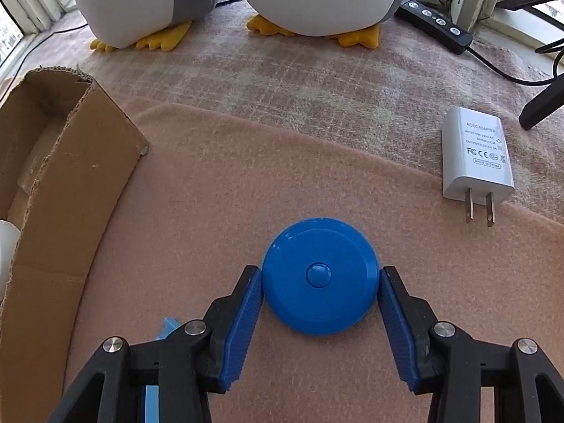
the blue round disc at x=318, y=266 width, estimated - 48 mm
